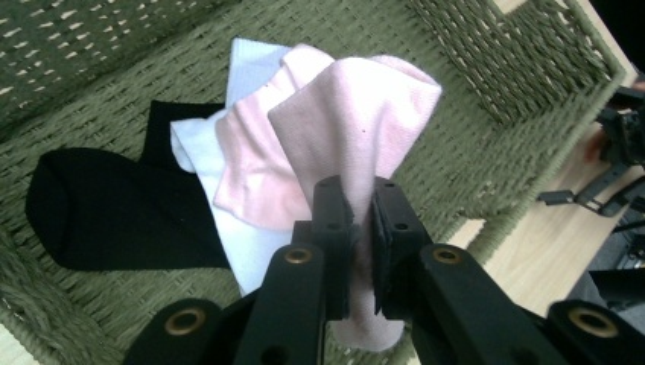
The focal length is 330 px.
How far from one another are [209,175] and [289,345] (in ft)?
0.65

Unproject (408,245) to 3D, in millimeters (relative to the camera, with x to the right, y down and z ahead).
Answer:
(20, 15, 77)

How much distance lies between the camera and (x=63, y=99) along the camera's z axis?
0.744ft

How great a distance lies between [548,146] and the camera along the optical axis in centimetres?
22.2

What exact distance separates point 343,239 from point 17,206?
24.2cm

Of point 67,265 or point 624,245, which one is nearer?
point 67,265

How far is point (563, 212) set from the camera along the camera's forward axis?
358mm

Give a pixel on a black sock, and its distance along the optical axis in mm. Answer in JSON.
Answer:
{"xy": [107, 206], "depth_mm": 215}

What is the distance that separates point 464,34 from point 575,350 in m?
0.32

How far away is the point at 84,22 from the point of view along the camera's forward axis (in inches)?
7.73

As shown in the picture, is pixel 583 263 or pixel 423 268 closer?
pixel 423 268

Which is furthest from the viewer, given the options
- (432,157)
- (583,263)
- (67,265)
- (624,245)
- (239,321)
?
(624,245)

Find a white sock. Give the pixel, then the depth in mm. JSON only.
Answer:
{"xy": [201, 143], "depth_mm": 226}

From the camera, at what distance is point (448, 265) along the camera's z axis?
67mm

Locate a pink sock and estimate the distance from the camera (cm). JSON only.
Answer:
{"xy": [358, 130], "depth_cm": 9.5}

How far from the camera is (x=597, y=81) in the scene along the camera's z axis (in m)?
0.25

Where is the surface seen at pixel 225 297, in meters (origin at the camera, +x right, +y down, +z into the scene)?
(-0.070, 0.085, 0.241)

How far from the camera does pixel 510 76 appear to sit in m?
0.29

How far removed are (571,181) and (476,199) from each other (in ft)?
0.69

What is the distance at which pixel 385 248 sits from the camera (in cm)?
7.9
